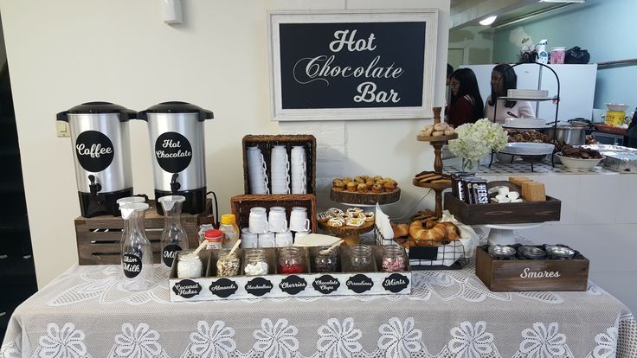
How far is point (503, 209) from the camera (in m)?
1.237
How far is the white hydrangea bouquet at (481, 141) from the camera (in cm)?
159.9
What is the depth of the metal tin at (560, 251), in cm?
113.3
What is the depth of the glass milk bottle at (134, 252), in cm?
114.1
